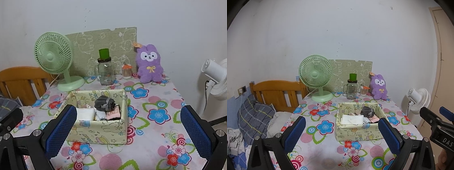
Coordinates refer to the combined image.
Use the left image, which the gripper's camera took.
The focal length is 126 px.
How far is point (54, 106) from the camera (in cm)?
47.5
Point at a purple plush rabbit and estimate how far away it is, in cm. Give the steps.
Position in the image: (149, 64)
Opposite edges: (137, 65), (160, 63)
Size in pixels = sqrt((160 - 137)^2 + (65 - 63)^2) = 23 px
Physical size: about 12.2 cm
Depth = focal length * physical size / size in pixels = 126 * 12.2 / 23 = 66.8 cm
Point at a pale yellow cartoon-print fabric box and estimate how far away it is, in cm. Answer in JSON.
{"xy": [96, 130], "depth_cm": 28.1}
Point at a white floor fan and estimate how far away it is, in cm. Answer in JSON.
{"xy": [223, 77], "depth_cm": 59.5}
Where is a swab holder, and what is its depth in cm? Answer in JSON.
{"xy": [127, 71], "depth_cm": 68.7}
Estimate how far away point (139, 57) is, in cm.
66.9
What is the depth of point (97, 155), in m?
0.269
